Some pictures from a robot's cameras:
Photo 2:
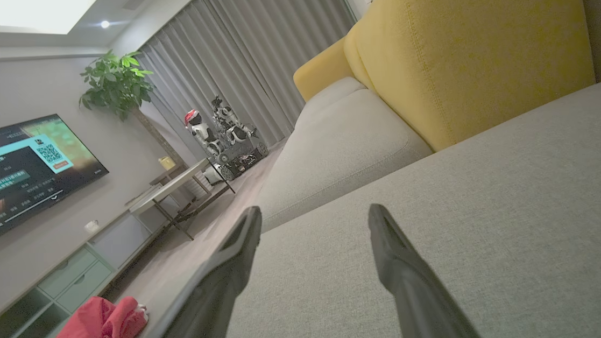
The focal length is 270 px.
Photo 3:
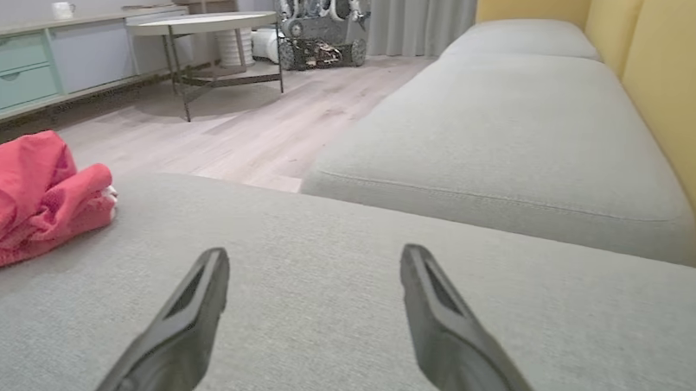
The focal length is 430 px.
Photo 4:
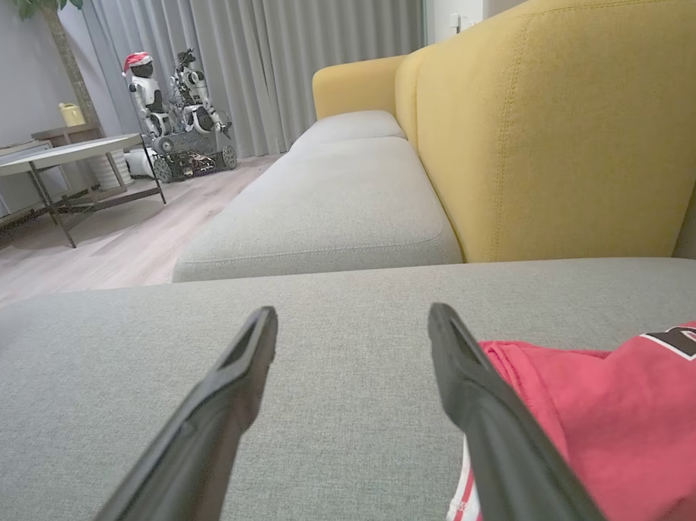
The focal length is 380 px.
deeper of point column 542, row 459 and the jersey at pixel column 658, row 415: The jersey at pixel column 658, row 415.
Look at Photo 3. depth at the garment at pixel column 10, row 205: 36 centimeters.
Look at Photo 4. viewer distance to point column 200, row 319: 42 centimeters.
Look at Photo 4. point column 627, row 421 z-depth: 19 centimeters.
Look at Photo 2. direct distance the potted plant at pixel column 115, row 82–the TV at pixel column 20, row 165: 146 centimeters.
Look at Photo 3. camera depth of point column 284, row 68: 346 centimeters.
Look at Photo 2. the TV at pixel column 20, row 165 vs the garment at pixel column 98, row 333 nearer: The garment.
